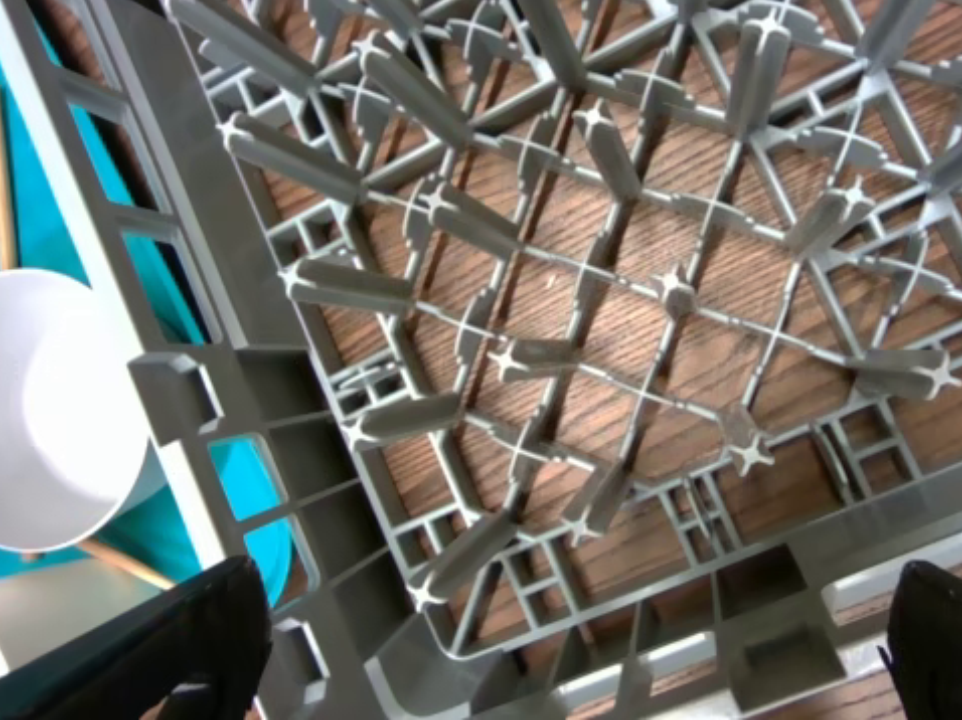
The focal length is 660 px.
Operator: If the photo were mistakenly rotated 180 degrees and then flipped top-to-bottom, which side of centre would the grey dish rack at x=204, y=87 be on, right or left?
A: left
B: right
Robot: B
Operator: In which direction, left or right, would the white bowl at x=43, y=425 travel across the frame if it were brought toward the middle?
A: left
B: right
Robot: B
Operator: Would someone who claims the grey dish rack at x=204, y=87 lies right of the image centre be mistaken?
A: no
B: yes
Robot: B
